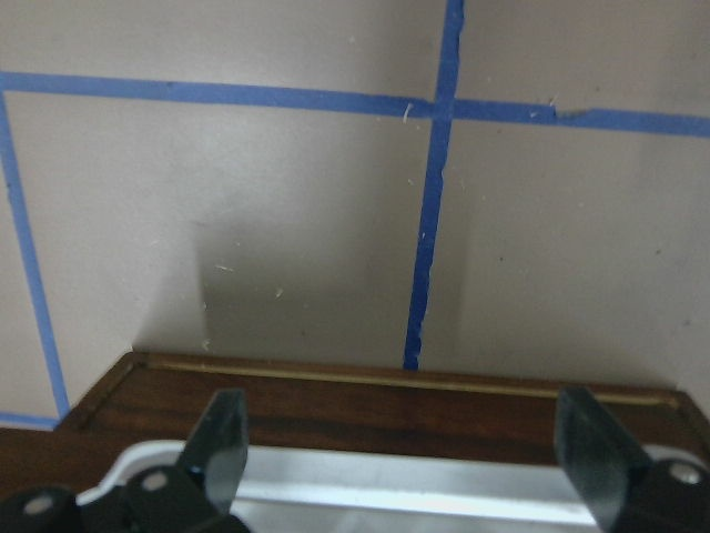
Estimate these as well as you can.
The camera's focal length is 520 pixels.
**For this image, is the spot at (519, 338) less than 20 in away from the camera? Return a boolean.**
True

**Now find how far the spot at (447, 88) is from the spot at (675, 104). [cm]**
approx 10.9 cm

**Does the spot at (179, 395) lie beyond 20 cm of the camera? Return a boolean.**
True

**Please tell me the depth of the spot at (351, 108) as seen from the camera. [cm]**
26.4 cm or so.

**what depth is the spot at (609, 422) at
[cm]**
Estimated at 11.9 cm.

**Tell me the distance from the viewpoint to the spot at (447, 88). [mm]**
Approximately 256 mm.

